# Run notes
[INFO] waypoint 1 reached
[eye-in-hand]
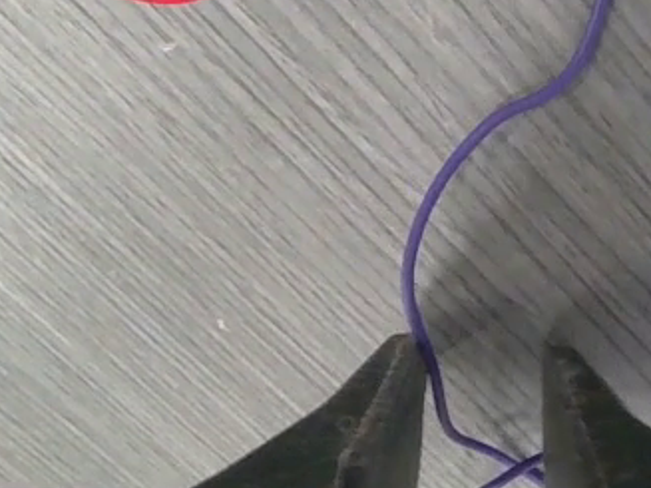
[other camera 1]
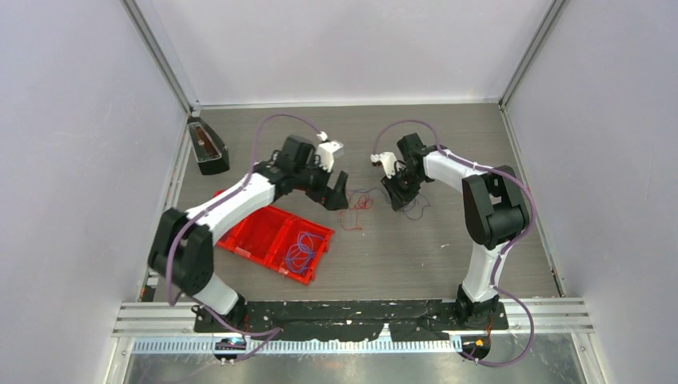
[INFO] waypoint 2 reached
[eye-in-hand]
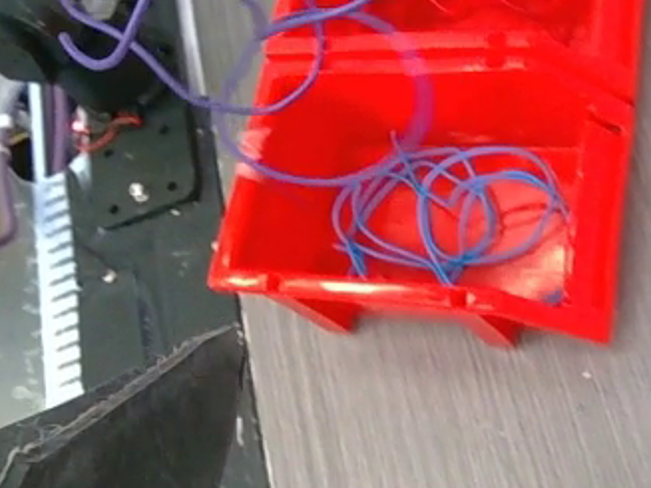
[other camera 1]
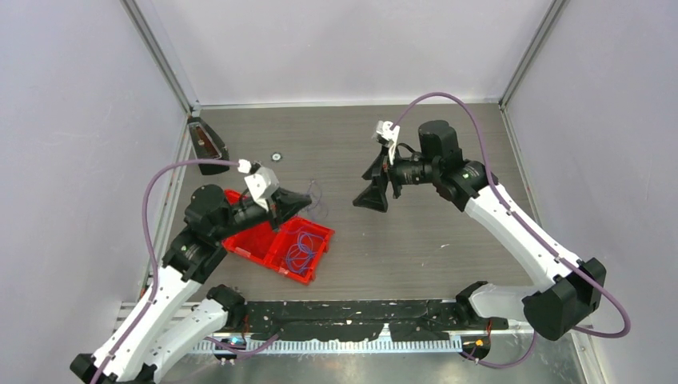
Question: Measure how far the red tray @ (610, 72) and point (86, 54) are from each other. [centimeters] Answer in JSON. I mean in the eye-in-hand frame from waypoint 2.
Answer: {"result_cm": 28.5}

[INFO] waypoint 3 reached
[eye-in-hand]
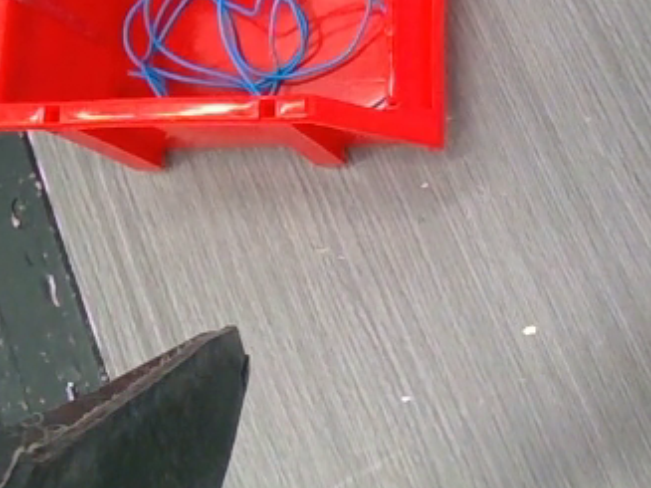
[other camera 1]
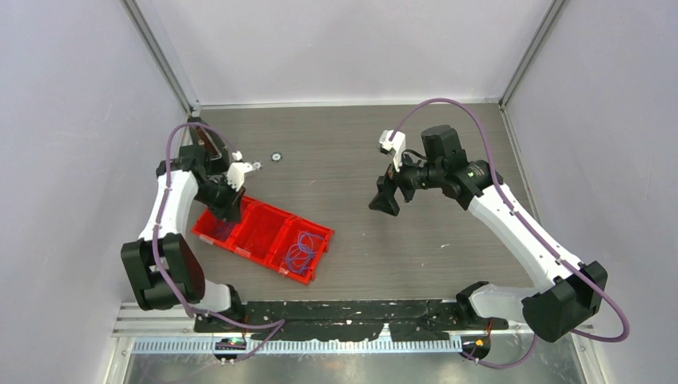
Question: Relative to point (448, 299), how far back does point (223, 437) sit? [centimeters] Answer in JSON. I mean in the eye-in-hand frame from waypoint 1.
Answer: {"result_cm": 3.9}

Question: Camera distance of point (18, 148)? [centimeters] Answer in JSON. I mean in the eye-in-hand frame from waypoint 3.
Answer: {"result_cm": 46.4}

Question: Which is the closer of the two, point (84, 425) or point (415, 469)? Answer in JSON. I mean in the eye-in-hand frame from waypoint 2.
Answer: {"result": "point (84, 425)"}

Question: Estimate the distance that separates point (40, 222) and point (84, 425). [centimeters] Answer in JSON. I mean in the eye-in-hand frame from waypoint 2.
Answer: {"result_cm": 50.1}

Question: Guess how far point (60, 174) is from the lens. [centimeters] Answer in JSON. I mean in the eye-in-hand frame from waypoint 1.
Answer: {"result_cm": 16.7}

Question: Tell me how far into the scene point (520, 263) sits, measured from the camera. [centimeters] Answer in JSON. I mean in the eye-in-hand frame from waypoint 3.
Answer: {"result_cm": 37.0}

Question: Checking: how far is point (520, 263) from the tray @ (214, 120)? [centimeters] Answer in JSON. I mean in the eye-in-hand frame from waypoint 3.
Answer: {"result_cm": 14.0}

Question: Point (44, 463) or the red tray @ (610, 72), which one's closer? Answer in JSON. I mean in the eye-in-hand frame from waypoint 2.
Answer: {"result": "point (44, 463)"}

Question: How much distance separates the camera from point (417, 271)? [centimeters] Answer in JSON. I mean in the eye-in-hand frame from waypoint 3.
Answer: {"result_cm": 38.5}

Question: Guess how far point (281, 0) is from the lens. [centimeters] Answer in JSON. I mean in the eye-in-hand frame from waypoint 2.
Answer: {"result_cm": 45.7}

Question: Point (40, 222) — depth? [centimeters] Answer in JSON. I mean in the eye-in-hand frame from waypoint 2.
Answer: {"result_cm": 58.5}

